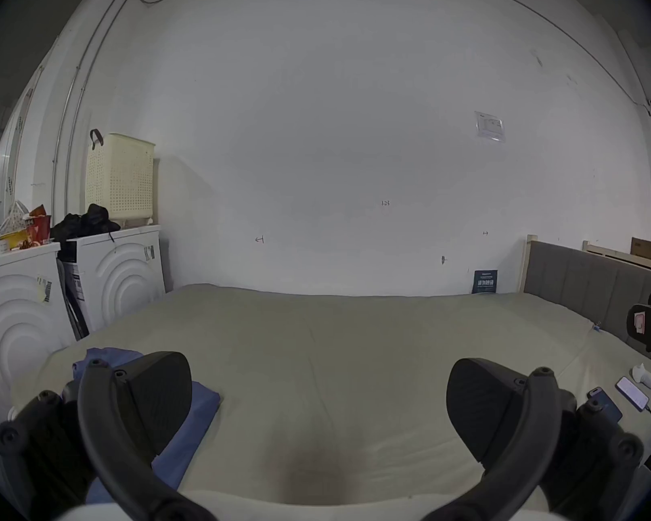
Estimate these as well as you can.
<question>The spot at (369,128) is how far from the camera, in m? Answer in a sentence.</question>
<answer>It's 1.024 metres away.</answer>
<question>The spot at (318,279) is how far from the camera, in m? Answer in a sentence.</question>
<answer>It's 1.184 metres away.</answer>
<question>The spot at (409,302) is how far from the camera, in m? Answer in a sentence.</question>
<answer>It's 1.020 metres away.</answer>
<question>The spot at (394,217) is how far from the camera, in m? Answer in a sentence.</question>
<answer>It's 1.106 metres away.</answer>
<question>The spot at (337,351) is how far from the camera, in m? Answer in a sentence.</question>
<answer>It's 0.645 metres away.</answer>
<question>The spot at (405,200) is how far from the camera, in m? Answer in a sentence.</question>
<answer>It's 1.087 metres away.</answer>
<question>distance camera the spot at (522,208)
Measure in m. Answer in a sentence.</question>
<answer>The camera is 1.042 metres from the spot at (522,208).</answer>
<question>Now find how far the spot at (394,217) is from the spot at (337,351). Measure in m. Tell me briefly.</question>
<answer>About 0.737 metres apart.</answer>
